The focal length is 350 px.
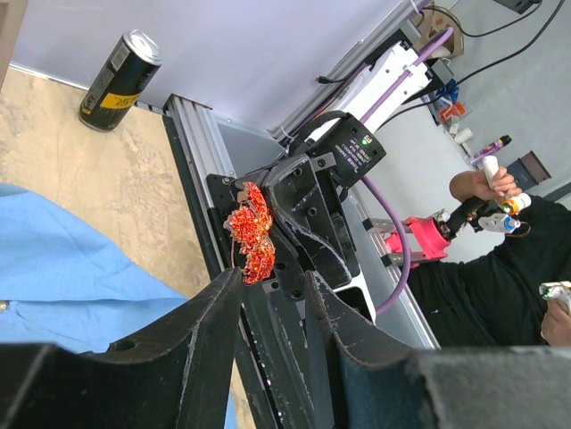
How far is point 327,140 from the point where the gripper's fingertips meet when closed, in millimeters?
204

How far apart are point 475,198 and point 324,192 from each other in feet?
3.064

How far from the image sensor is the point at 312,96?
0.838 m

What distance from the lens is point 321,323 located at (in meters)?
0.089

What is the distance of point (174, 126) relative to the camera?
677 mm

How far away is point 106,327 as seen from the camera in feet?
1.220

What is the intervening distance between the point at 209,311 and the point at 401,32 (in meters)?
0.443

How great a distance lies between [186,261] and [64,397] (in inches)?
19.12

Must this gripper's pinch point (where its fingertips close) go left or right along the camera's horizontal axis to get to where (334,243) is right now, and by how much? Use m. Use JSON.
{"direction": "right", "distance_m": 0.039}

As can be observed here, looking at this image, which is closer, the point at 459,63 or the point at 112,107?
the point at 112,107

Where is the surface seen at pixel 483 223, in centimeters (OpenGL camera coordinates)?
(57.4, -1.9, -103.3)

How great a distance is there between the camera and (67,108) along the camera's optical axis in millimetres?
502

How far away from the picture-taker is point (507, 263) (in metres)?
1.116

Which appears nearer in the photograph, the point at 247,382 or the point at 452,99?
the point at 247,382

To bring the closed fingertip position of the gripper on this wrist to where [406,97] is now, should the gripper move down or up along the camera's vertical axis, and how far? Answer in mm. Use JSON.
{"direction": "up", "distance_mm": 173}

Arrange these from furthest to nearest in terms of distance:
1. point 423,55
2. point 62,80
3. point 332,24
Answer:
point 332,24 > point 62,80 > point 423,55

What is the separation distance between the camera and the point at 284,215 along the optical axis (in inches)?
7.29

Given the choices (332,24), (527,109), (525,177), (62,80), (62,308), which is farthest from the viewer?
(527,109)

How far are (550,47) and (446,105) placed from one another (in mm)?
683

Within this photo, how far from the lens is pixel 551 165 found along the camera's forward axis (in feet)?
7.005

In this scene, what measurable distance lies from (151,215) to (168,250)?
5.9cm

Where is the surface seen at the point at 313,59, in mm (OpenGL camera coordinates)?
(49, 342, -752)

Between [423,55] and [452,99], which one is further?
[452,99]

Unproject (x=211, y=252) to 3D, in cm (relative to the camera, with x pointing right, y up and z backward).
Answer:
(-12.5, -5.5, -55.0)

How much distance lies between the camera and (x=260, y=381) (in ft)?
1.575

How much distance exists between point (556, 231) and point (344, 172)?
113.6 centimetres

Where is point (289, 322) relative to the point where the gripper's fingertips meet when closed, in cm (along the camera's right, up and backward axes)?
(0.5, -14.6, -42.0)
